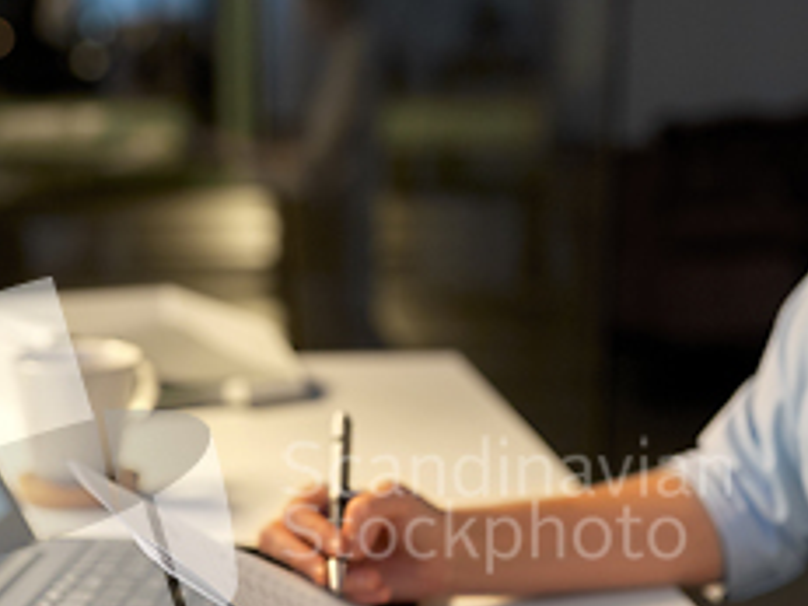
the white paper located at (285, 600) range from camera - 34.2 inches
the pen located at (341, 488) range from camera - 41.6 inches
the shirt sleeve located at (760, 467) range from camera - 44.3 inches
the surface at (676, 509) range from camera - 43.7 inches
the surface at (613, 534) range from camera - 42.3 inches
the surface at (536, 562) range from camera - 41.0 inches
